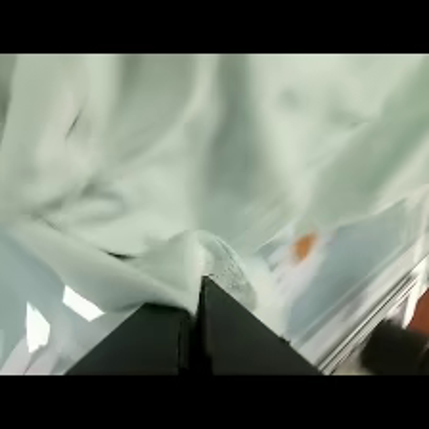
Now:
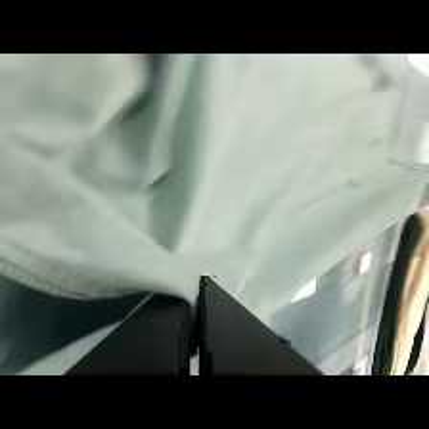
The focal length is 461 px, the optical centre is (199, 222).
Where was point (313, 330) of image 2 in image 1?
[359, 259]
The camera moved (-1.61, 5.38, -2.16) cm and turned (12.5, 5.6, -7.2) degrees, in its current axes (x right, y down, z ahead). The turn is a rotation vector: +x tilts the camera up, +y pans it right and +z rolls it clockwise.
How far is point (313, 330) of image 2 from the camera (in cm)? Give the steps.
In image 1: (359, 259)
Lens distortion: small
Without the rotation = (359, 259) rotated by (-12.5, -5.6, 7.2) degrees = (304, 379)
Parallax in y = 379 - 330 = 49 px
Pixels from centre = 379 - 222 = 157 px
Depth = (focal length · move down - pixels from centre · move ahead) / parallax = (461 · 5.38 - 157 · (-2.16)) / 49 = (2480.18 - (-339.12)) / 49 = 2819.3 / 49 = 57.5 cm
